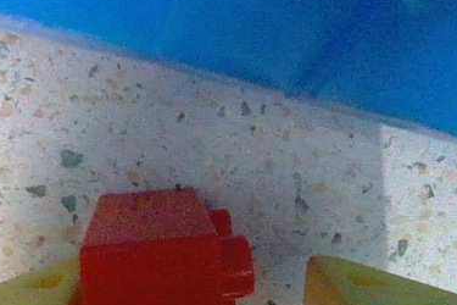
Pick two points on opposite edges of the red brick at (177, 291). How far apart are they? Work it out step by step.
True size ~ 2.7 cm
Edges: (79, 296), (252, 288)
Size in the image = sqrt((252 - 79)**2 + (296 - 288)**2) = 173 px
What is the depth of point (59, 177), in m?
0.09
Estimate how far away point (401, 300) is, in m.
0.07
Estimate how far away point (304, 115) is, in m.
0.10
